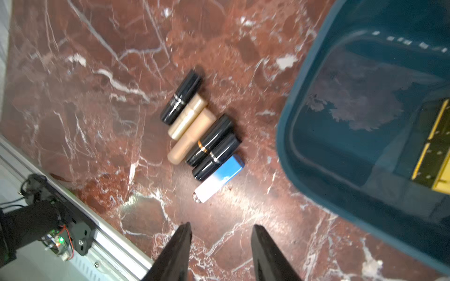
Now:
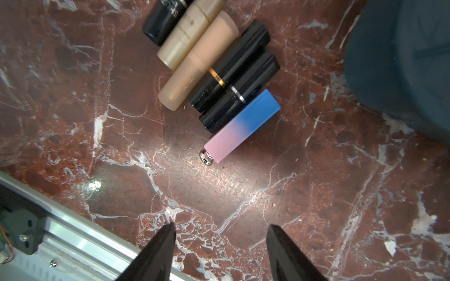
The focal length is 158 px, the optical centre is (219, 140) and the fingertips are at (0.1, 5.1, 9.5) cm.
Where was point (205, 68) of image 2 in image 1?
[195, 141]
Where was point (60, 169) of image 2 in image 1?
[107, 196]
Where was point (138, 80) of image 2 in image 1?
[158, 142]
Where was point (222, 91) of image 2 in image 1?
[205, 155]
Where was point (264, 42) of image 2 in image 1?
[229, 128]
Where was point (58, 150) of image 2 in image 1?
[107, 183]
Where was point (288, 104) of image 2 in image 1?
[253, 162]
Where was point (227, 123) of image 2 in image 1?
[209, 175]
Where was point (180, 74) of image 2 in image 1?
[180, 144]
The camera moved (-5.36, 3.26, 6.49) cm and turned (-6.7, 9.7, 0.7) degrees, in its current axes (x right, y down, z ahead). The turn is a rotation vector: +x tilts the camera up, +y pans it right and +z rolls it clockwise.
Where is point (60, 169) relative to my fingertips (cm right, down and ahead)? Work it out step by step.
In image 1: (107, 196)
Lens distortion: small, but non-square pixels can throw off triangulation
Depth ~ 19.2 cm
Right of the camera ~ -19.4 cm
Down from the camera ~ 3.3 cm
Offset = (right, down, depth) - fingertips = (-19.4, 3.3, 19.2) - (0.1, 5.1, 9.5) = (-19.5, -1.8, 9.7) cm
If I closed now, would that point be between the fingertips? no
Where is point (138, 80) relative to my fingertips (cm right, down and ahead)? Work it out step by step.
In image 1: (158, 142)
Lens distortion: small, but non-square pixels can throw off triangulation
Depth ~ 15.6 cm
Right of the camera ~ -8.0 cm
Down from the camera ~ -5.5 cm
Offset = (right, down, depth) - fingertips = (-8.0, -5.5, 15.6) - (0.1, 5.1, 9.5) = (-8.1, -10.6, 6.1) cm
If I closed now, would that point be between the fingertips? no
